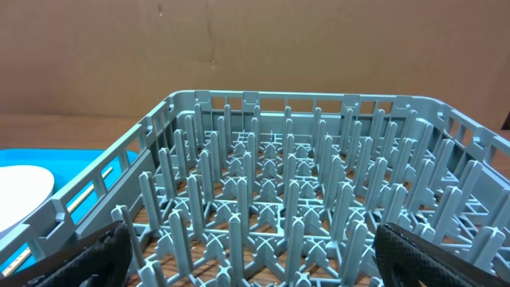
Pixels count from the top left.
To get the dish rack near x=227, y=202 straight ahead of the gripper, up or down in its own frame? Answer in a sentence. It's down in the gripper's frame.
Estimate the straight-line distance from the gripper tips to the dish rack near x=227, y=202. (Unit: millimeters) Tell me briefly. About 260 millimetres from the dish rack.
